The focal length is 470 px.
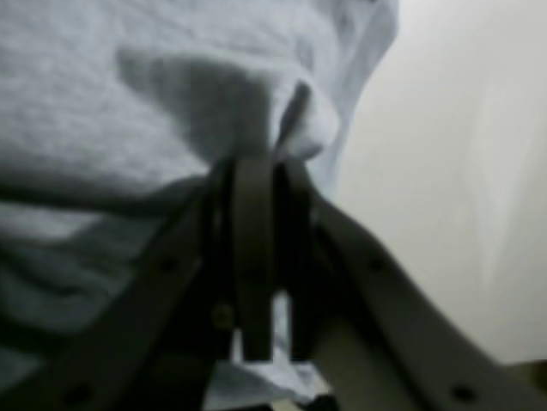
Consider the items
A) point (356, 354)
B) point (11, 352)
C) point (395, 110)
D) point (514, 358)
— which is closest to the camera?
point (356, 354)

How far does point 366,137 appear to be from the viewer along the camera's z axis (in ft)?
0.771

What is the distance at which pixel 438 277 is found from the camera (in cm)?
28.2

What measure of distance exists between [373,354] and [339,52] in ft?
0.480

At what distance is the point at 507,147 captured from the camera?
0.302 m

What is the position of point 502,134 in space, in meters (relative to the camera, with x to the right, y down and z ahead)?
(0.144, -0.044, 0.297)

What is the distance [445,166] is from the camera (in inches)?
10.68

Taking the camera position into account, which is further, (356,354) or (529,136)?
(529,136)

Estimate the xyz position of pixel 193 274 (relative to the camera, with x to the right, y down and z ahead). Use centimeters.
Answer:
(-1.4, 1.2, 8.1)

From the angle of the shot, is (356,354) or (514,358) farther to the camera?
(514,358)

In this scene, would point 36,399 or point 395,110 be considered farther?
point 395,110

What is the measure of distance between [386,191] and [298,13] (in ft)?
0.360

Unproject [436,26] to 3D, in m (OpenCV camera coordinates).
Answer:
(0.085, -0.093, 0.251)

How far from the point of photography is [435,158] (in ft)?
0.872

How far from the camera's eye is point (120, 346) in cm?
6.5

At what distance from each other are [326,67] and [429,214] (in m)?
0.123

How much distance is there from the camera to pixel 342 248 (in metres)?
0.086

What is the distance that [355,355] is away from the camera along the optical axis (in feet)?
0.254

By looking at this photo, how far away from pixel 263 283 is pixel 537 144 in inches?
11.57

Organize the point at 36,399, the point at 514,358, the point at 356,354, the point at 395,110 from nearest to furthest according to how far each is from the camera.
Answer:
1. the point at 36,399
2. the point at 356,354
3. the point at 395,110
4. the point at 514,358

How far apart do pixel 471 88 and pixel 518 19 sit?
5.8 centimetres

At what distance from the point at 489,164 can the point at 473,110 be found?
0.125ft

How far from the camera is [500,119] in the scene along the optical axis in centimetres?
29.3
